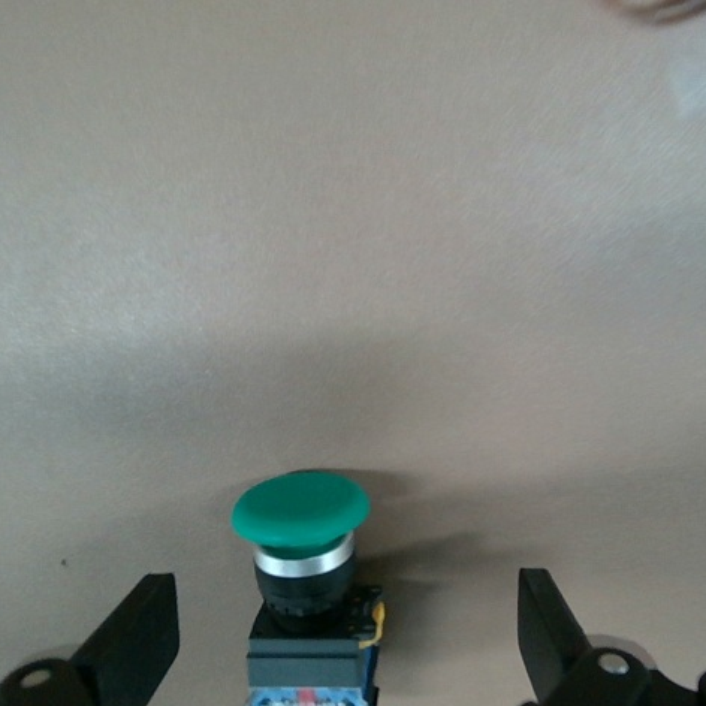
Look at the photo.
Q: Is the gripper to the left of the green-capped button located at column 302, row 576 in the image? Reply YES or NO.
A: NO
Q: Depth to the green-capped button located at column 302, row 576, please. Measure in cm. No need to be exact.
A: 16
